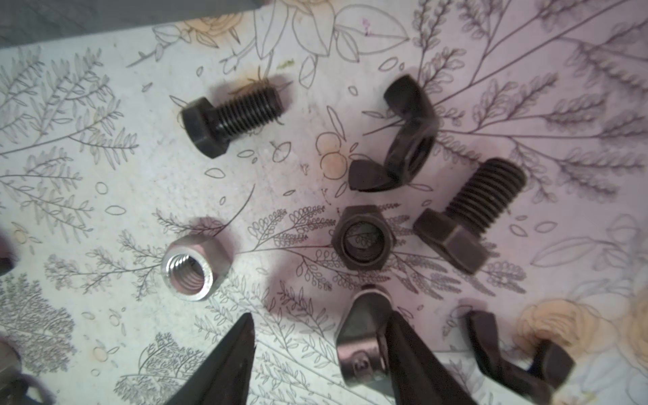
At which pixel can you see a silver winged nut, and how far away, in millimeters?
[361, 336], 87 millimeters

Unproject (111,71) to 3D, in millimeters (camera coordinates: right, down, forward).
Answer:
(-88, -50, 96)

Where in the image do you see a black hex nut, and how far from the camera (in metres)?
(365,236), 0.088 metres

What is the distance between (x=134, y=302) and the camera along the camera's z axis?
0.117 metres

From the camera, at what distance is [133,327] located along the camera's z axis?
120 mm

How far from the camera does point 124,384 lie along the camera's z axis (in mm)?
129

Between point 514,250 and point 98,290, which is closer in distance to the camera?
point 514,250

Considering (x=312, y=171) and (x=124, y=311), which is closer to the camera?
(x=312, y=171)

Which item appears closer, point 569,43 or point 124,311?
point 569,43

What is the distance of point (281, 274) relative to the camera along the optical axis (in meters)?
0.101

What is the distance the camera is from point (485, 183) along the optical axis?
0.072 metres

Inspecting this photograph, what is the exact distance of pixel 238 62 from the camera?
0.286 ft

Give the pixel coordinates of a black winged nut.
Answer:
(403, 140)

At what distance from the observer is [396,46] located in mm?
78

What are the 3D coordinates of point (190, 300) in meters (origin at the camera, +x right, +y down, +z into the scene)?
(-0.054, 0.040, 0.095)

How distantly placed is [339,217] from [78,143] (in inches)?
4.88

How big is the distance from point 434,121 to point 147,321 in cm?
15.7

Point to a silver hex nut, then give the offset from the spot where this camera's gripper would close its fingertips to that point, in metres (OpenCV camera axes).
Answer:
(191, 268), offset (-0.055, -0.021, 0.004)

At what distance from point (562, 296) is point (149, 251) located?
0.175 m

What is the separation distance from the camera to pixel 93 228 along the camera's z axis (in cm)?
11.2

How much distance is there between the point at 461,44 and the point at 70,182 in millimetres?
176
